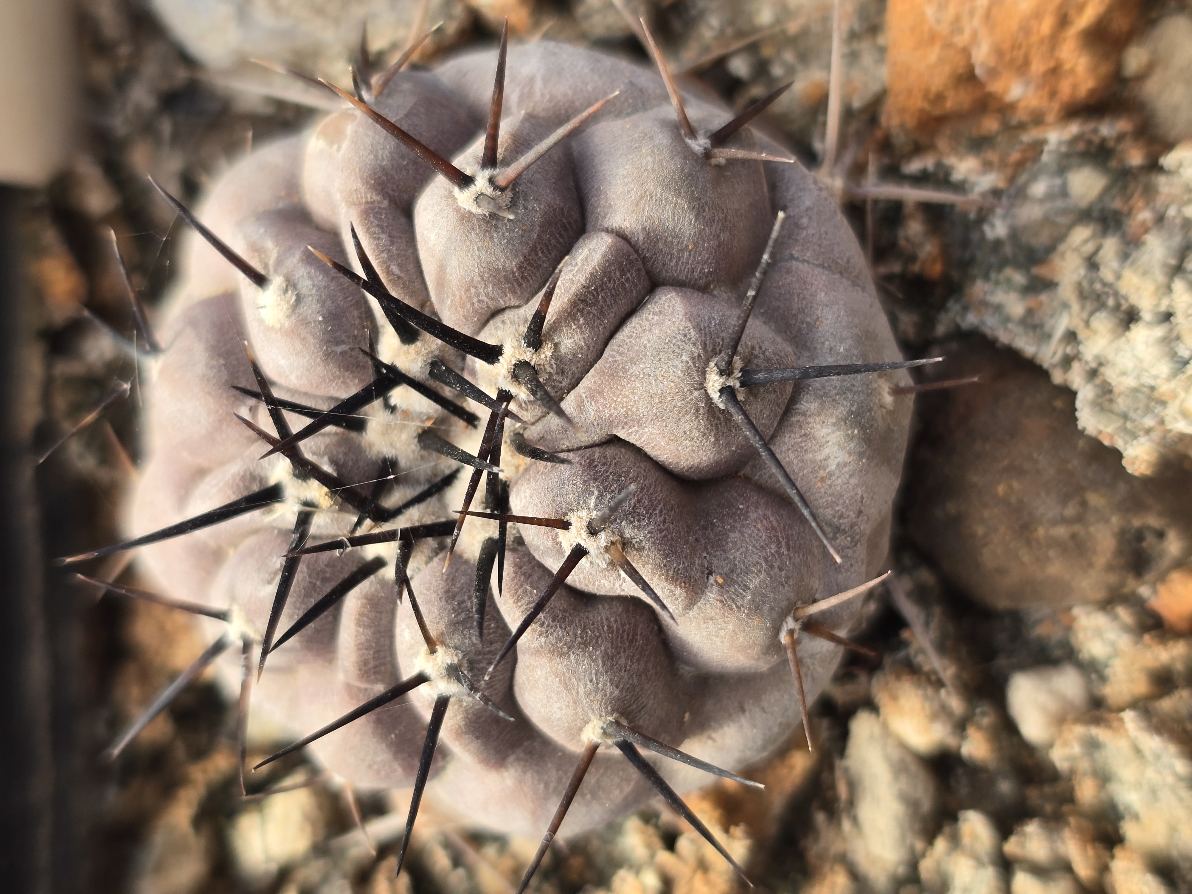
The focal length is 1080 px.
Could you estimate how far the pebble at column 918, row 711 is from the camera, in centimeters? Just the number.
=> 11.9
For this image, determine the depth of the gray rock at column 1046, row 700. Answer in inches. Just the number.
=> 4.5
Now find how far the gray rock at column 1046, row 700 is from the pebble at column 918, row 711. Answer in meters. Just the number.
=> 0.013
